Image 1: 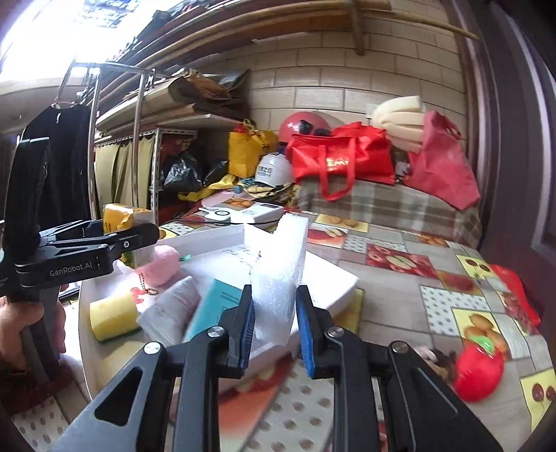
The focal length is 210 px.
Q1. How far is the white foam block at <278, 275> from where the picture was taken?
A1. About 11.1 cm.

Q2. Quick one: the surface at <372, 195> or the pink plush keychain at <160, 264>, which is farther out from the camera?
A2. The surface at <372, 195>.

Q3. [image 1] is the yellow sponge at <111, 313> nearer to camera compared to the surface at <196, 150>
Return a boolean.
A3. True

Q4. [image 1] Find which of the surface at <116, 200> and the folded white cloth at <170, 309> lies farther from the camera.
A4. The surface at <116, 200>.

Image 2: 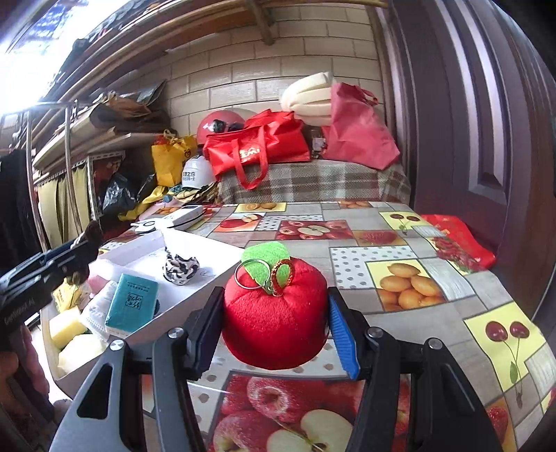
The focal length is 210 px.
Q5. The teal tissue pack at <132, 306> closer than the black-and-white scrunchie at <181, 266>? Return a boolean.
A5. True

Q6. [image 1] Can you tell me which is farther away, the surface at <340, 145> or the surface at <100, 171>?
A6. The surface at <100, 171>.

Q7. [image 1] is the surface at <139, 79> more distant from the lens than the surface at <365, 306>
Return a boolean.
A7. True

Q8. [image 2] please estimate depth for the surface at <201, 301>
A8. About 22.6 cm.

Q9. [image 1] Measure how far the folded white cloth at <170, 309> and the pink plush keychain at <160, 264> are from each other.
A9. About 8.7 cm.

